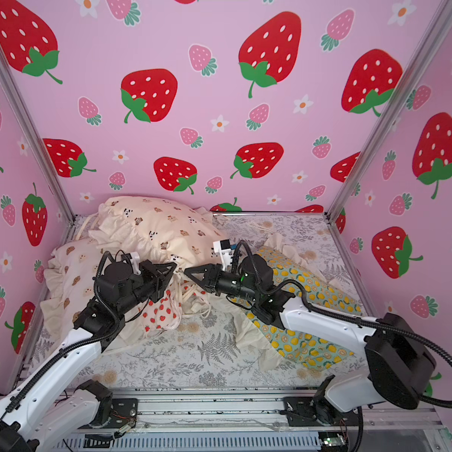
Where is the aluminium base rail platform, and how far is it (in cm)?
(266, 422), 74.6 cm
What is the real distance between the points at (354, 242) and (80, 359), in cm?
109.8
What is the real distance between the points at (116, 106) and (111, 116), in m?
0.043
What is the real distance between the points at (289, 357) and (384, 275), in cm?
46.4
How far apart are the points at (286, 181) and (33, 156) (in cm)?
98.8
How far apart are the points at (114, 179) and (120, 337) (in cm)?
63.4
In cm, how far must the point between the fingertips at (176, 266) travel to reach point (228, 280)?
14.6
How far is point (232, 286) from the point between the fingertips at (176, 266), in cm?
16.0
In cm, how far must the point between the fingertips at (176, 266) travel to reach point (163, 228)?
16.9
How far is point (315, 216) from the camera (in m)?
1.260
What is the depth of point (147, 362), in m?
0.845
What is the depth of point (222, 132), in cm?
98.9
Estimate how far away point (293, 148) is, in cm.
104.0
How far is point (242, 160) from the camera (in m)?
1.079
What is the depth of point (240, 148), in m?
1.042
